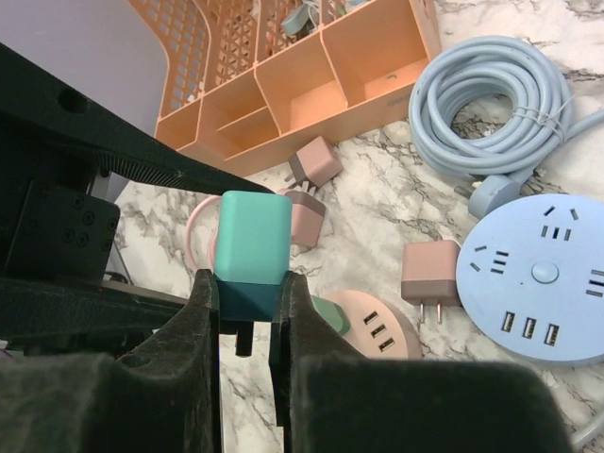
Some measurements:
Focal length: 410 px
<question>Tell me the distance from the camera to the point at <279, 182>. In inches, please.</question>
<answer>18.6 inches</answer>
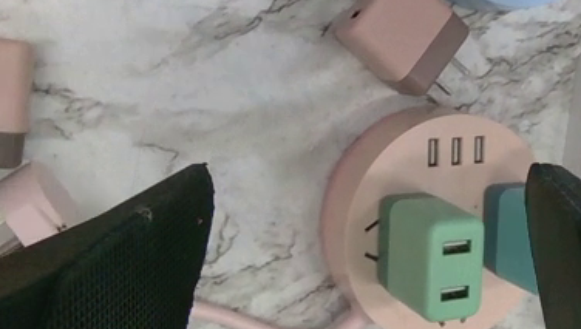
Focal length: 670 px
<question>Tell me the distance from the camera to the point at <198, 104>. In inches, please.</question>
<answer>11.4 inches</answer>
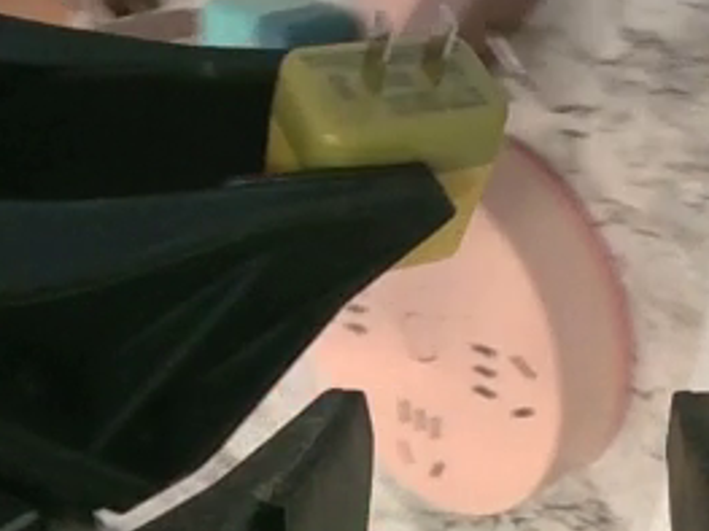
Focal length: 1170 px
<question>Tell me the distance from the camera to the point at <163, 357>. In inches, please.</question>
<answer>8.6 inches</answer>
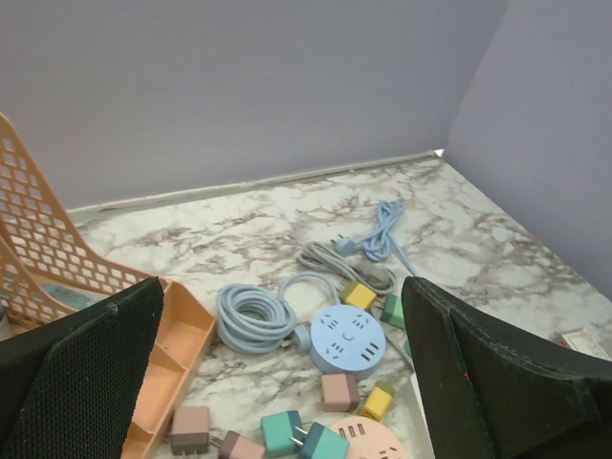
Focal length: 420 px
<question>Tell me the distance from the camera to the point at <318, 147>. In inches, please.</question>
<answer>35.4 inches</answer>
